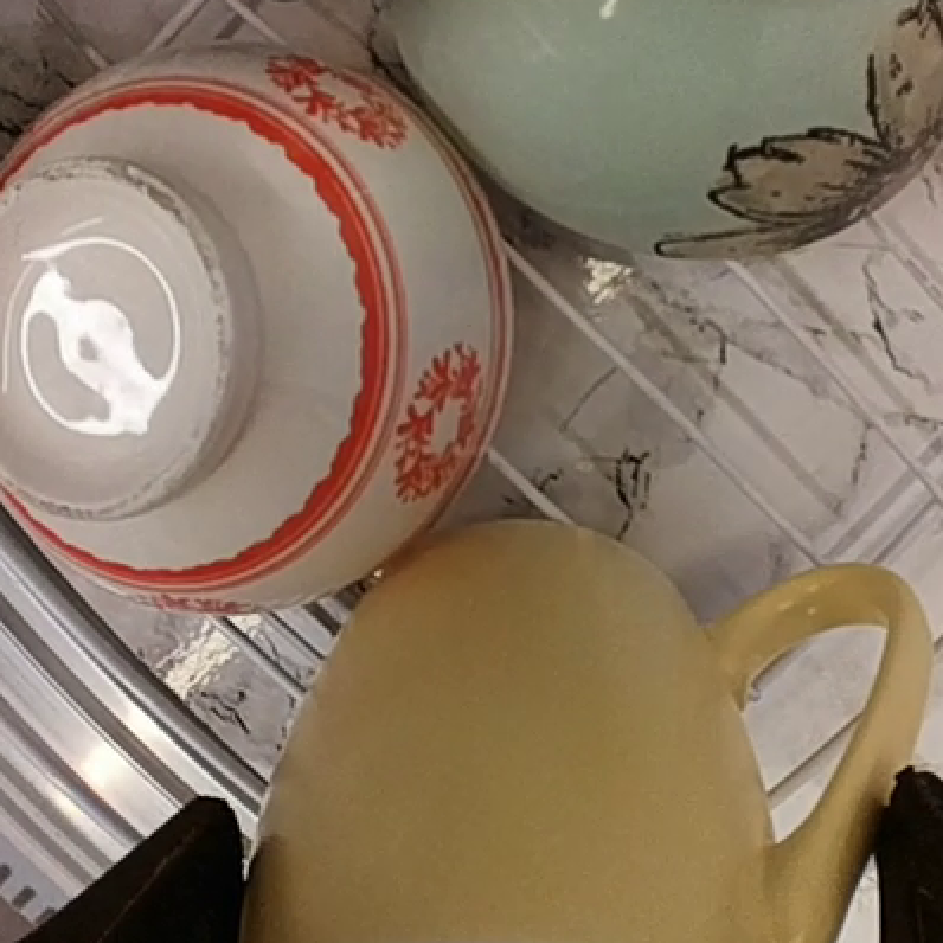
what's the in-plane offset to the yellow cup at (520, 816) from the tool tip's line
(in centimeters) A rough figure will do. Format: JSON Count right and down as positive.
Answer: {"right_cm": 0, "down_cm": -2}
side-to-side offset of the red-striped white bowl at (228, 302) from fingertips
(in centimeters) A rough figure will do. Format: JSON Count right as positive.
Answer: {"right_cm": -4}
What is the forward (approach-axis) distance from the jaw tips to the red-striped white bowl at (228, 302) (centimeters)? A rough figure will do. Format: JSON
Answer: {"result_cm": 3}
